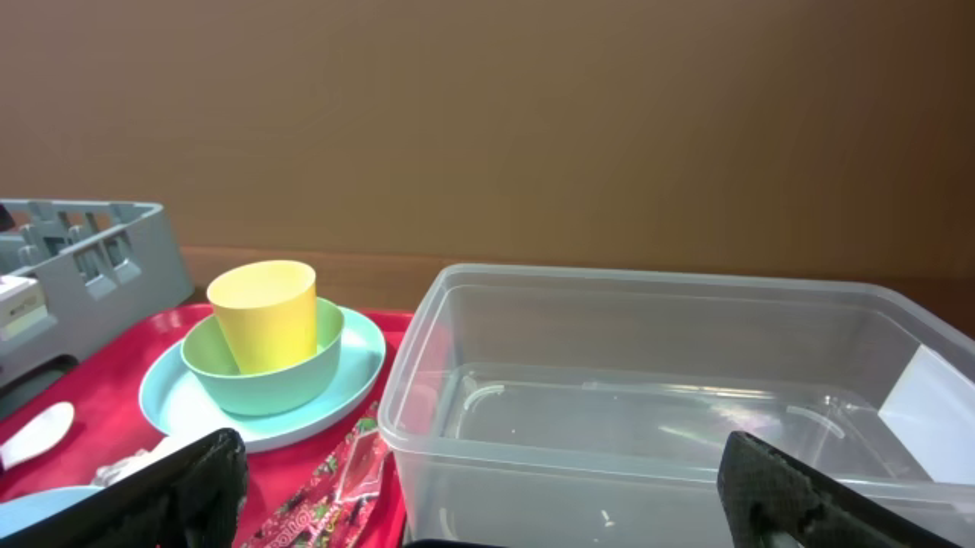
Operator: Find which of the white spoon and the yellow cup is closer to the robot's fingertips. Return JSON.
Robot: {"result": "yellow cup"}
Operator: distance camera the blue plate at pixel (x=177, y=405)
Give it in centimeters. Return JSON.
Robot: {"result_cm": 36.5}
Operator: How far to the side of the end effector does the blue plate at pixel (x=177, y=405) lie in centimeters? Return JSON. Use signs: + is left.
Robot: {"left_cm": 22.9}
